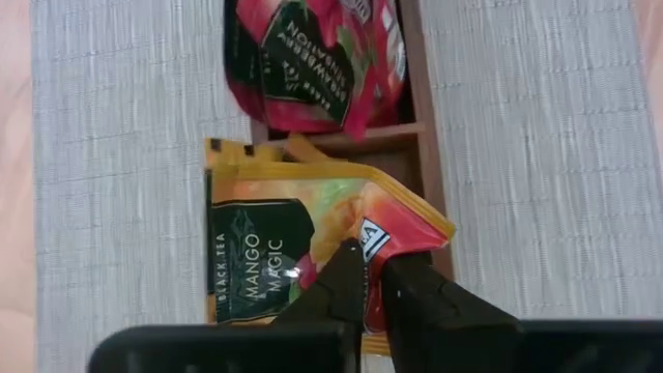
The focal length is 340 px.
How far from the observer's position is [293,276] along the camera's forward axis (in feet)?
0.382

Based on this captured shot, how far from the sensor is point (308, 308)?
0.063 m

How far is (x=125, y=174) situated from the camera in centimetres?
20.6

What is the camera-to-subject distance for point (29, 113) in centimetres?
21.6

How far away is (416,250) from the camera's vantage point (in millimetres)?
104

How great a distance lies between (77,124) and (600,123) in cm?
30.7

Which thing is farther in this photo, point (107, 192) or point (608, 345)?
point (107, 192)

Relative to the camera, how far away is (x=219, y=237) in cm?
12.0

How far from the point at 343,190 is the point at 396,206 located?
1.9 cm

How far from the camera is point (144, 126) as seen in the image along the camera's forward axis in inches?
8.13

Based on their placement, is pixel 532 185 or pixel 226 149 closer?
pixel 226 149

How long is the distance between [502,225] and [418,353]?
13.6 cm

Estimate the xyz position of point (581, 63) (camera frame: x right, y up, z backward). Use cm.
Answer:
(13.4, 6.8, -18.0)

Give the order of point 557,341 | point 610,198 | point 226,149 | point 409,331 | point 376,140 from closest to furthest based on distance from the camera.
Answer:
point 557,341 < point 409,331 < point 226,149 < point 376,140 < point 610,198

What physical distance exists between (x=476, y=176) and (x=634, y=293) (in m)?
0.098

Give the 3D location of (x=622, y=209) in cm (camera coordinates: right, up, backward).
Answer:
(15.0, -1.0, -17.3)

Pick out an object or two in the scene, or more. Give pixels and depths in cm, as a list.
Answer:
- orange-yellow tea sachet (295,233): 11.7 cm

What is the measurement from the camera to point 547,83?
0.594 ft
